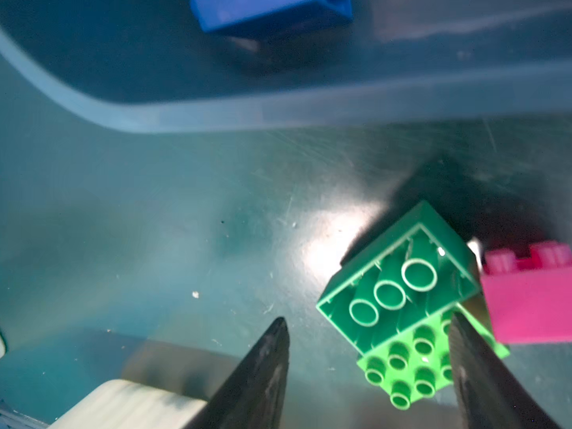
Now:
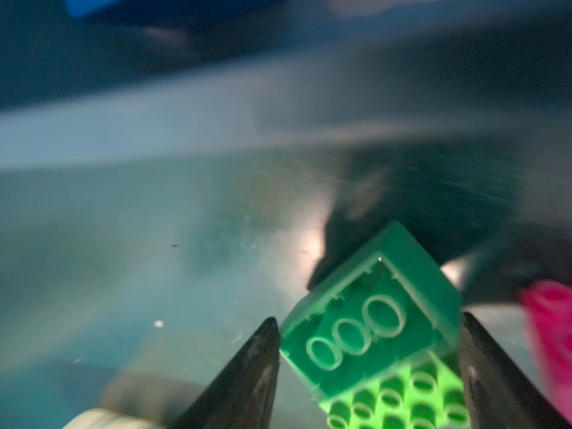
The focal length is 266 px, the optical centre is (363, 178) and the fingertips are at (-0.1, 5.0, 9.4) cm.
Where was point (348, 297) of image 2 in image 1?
[383, 265]
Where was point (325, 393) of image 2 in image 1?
[361, 350]
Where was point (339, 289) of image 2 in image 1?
[382, 256]
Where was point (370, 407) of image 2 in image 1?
[405, 357]
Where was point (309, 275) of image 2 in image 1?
[345, 250]
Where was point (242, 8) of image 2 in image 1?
[315, 27]
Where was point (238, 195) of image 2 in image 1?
[286, 180]
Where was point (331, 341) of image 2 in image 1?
[372, 300]
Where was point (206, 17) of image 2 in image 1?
[288, 33]
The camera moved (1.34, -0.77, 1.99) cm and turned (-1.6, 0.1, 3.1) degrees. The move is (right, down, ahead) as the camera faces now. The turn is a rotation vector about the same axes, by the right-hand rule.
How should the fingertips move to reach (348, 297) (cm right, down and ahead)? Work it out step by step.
In image 1: (383, 265)
Lens distortion: small
Without the rotation = (383, 265) rotated by (1.6, -0.1, -3.1) degrees = (387, 256)
Disparity in y = 256 - 297 = -41 px
Pixels from centre = 256 - 178 = 78 px
Depth = (focal length × move down - pixels from centre × move ahead) / disparity = (266 × (-0.77) - 78 × 1.99) / (-41) = (-204.82 - 155.22) / (-41) = -360.04 / (-41) = 8.8 cm
Right of the camera ≈ -0.5 cm
Down from the camera ≈ 3.7 cm
Offset = (right, down, depth) - fingertips = (-0.5, 3.7, 8.8) - (-0.1, 5.0, 9.4) = (-0.4, -1.3, -0.6) cm
Between the fingers? maybe
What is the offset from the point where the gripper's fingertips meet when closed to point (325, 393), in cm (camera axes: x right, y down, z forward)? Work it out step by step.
In image 1: (361, 350)
Lens distortion: small
Without the rotation = (361, 350) rotated by (1.6, -0.1, -3.1) degrees = (370, 340)
Disparity in y = 340 - 393 = -53 px
Pixels from centre = 340 - 178 = 162 px
Depth = (focal length × move down - pixels from centre × move ahead) / disparity = (266 × (-0.77) - 162 × 1.99) / (-53) = (-204.82 - 322.38) / (-53) = -527.2 / (-53) = 9.9 cm
Right of the camera ≈ -1.4 cm
Down from the camera ≈ 7.6 cm
Offset = (right, down, depth) - fingertips = (-1.4, 7.6, 9.9) - (-0.1, 5.0, 9.4) = (-1.3, 2.6, 0.5) cm
Between the fingers? no
